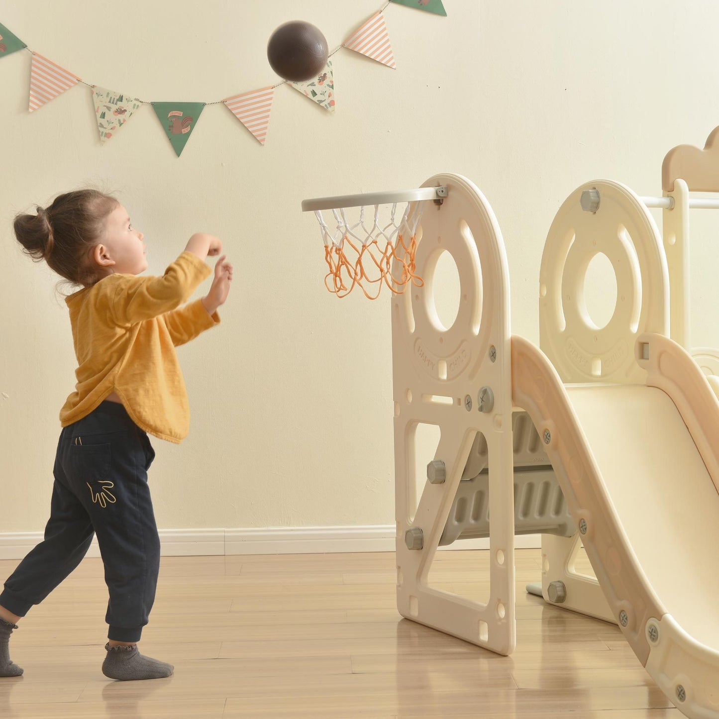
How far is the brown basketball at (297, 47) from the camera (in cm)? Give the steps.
Opposite edges: (266, 51), (328, 51)
Real size ≈ 12.4 cm
Size in pixels = 328 - 266 = 62 px
Focal length ≈ 2090 px
Depth = focal length · real size / size in pixels = 2090 · 12.4 / 62 = 418.0 cm
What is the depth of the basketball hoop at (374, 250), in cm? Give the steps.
Opposite edges: (301, 202), (442, 202)
Real size ≈ 27.8 cm
Size in pixels = 442 - 301 = 141 px
Depth = focal length · real size / size in pixels = 2090 · 27.8 / 141 = 412.1 cm
